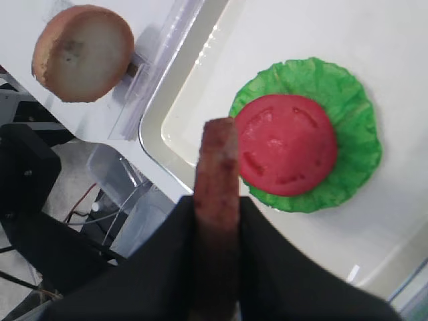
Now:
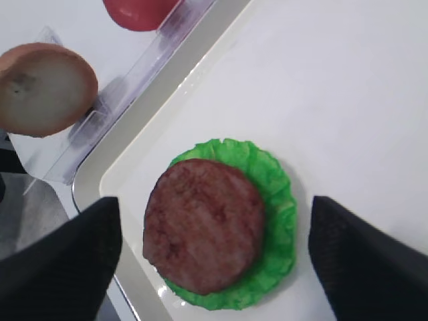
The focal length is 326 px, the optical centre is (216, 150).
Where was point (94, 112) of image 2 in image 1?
[143, 65]
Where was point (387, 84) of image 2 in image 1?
out of view
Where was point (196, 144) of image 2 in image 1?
[259, 73]
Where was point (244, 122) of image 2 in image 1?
[297, 40]
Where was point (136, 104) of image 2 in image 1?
[183, 47]
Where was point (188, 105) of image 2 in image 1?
[233, 37]
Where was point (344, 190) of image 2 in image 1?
[411, 82]
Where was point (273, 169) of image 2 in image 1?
[343, 77]
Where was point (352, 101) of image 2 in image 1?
out of view
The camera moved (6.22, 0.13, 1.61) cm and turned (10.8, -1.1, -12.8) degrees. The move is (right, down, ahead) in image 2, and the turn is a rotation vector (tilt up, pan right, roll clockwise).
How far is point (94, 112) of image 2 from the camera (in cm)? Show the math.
In image 1: (143, 65)
Lens distortion: small
With the camera's turn undone = (143, 65) rotated by (-10.8, 1.1, 12.8) degrees = (165, 115)
Shift in x = 165 - 94 = 71 px
Pixels from centre = 165 - 216 = -51 px
Depth = (focal length × move right - pixels from centre × move ahead) / shift = (326 × 6.22 - (-51) × 1.61) / 71 = (2027.72 - (-82.11)) / 71 = 2109.83 / 71 = 29.7 cm
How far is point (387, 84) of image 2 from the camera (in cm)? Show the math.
In image 1: out of view, so can't triangulate
Estimated depth ≈ 22.1 cm
